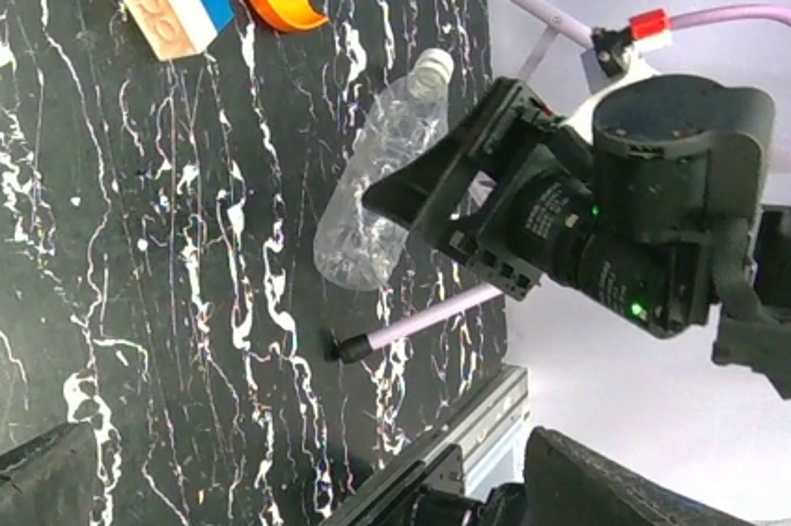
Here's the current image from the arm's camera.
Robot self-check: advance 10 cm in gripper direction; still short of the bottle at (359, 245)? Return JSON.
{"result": true}
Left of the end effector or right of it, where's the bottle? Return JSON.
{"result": "right"}
